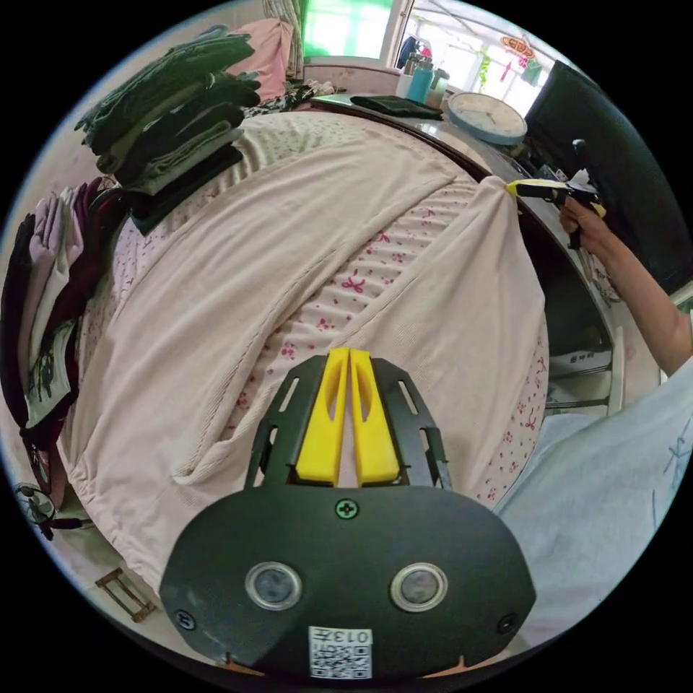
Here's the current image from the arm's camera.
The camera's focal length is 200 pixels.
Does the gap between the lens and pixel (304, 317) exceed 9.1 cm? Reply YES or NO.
YES.
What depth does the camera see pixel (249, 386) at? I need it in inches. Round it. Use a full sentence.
Relative to the camera, pixel (249, 386) sits at a depth of 6 in.
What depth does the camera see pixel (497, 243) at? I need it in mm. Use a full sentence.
The camera sees pixel (497, 243) at a depth of 225 mm.
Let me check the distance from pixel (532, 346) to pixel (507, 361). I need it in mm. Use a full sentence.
Between pixel (532, 346) and pixel (507, 361), the distance is 63 mm.
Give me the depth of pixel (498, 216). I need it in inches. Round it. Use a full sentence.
Looking through the camera, pixel (498, 216) is about 9 in away.
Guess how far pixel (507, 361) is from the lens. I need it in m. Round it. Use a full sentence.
From the viewpoint of this photo, pixel (507, 361) is 0.19 m away.
